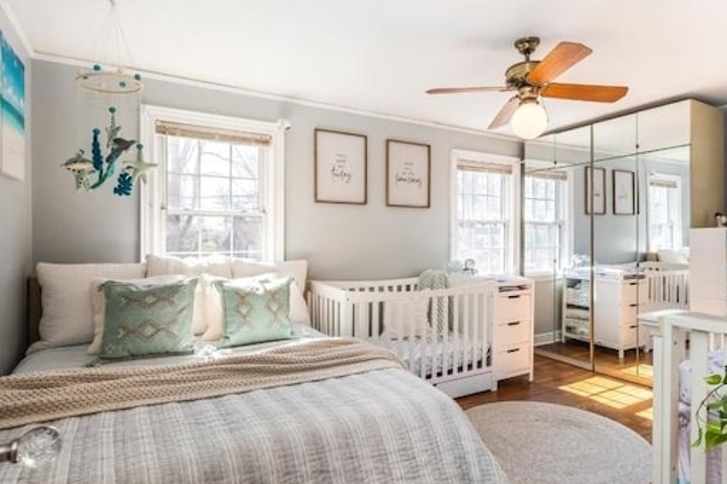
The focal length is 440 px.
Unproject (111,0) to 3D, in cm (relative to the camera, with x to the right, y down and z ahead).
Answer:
(-116, -112, 216)

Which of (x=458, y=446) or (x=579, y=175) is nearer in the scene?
(x=458, y=446)

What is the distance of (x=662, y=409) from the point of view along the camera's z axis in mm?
1545

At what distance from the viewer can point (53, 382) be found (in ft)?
5.43

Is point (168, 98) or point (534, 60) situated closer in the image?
point (534, 60)

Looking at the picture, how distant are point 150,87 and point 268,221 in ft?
3.86

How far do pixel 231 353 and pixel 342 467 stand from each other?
109cm

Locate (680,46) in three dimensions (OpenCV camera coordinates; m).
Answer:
(1.84, -1.13, 2.42)

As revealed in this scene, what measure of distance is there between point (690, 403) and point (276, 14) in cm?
247

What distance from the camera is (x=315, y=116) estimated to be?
362 cm

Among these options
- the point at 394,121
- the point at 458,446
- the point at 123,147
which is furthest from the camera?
the point at 394,121

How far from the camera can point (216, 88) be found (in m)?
3.27

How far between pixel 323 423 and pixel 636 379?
3.20 meters

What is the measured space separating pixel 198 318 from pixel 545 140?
3646mm

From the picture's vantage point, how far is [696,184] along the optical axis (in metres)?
3.23

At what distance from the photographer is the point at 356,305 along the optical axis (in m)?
2.93

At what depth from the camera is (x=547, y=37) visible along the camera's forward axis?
236cm

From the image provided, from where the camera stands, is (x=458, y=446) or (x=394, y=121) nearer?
(x=458, y=446)

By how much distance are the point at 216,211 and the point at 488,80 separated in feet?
7.08

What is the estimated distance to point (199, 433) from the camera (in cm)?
137

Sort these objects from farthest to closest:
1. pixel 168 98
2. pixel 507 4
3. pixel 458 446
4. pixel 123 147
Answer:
1. pixel 168 98
2. pixel 123 147
3. pixel 507 4
4. pixel 458 446

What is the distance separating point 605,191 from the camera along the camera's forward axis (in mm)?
3840

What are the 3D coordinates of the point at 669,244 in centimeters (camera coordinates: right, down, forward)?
(250, 2, 340)
